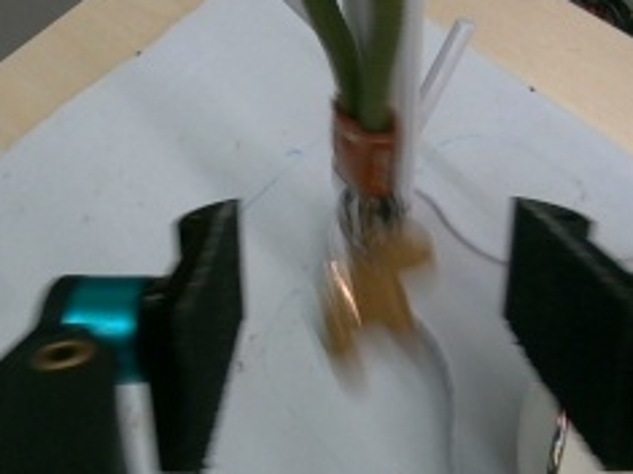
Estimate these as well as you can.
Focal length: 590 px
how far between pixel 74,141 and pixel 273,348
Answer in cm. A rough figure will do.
The direct distance between pixel 74,141 and pixel 273,348 works out to 17 centimeters.

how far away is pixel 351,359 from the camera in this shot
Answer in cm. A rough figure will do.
The range from the camera to pixel 351,359 is 27 centimeters.

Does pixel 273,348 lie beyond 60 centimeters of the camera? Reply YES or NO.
NO

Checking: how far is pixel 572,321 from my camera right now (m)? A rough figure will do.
Seen from the camera, pixel 572,321 lies at a depth of 0.09 meters.

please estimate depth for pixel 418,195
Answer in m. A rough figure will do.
The camera is separated from pixel 418,195 by 0.29 meters.

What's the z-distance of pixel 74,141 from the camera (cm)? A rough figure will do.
From the lens, pixel 74,141 is about 34 centimeters away.

